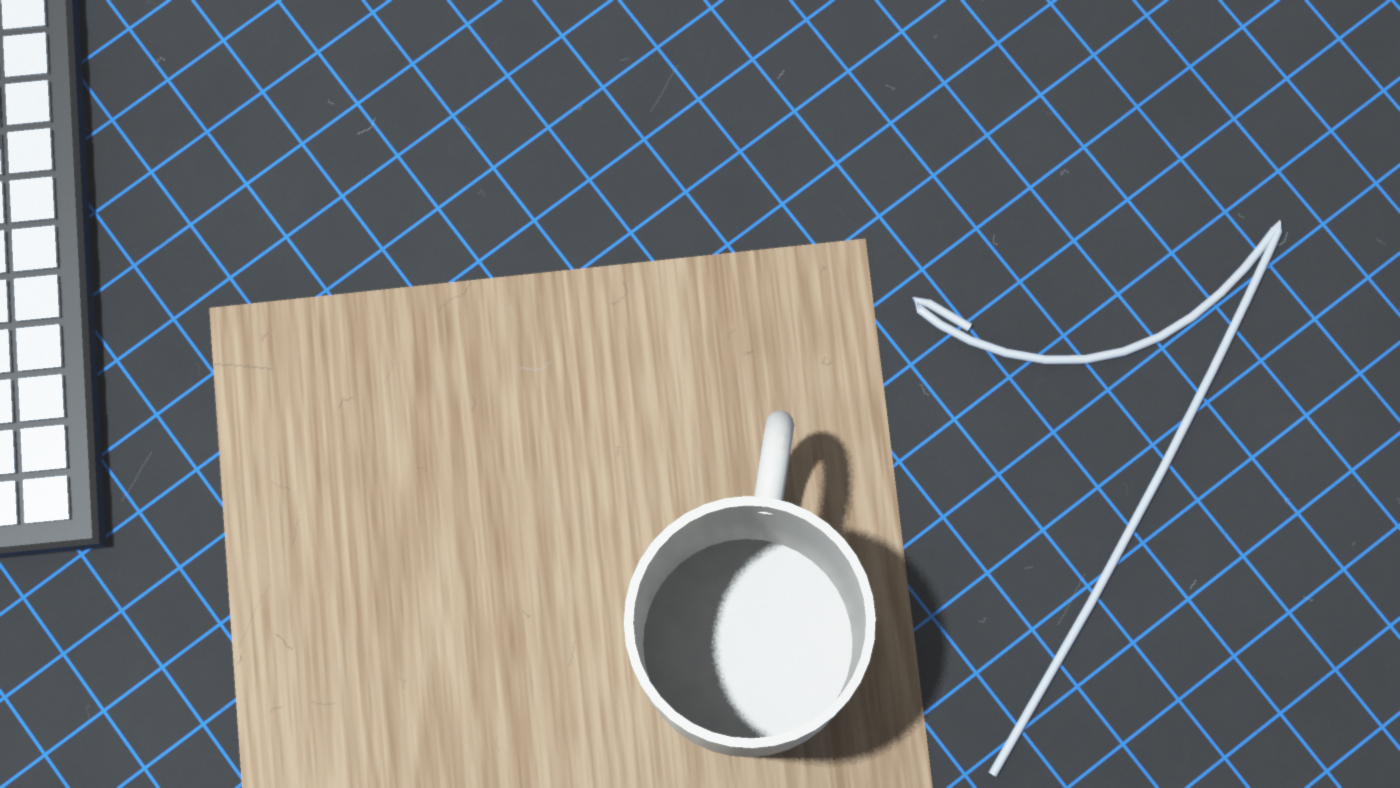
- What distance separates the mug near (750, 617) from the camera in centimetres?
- 85.9 cm.
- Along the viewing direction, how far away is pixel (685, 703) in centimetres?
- 85.3 cm.
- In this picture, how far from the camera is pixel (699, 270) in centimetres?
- 88.7 cm.
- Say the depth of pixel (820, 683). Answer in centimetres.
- 85.4 cm.
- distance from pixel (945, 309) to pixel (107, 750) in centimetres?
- 35.0 cm.
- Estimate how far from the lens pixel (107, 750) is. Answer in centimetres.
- 85.8 cm.
